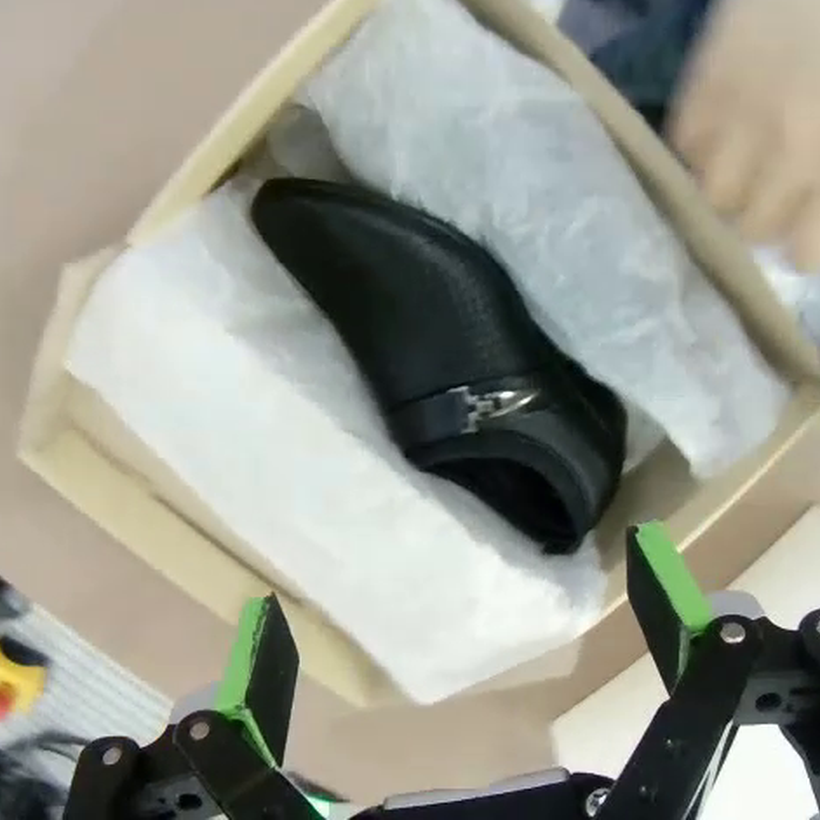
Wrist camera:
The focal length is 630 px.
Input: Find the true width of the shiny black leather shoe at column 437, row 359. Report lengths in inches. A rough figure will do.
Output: Somewhere near 4 inches.
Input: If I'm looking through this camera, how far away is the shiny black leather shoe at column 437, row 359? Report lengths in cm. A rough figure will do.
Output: Its depth is about 33 centimeters.
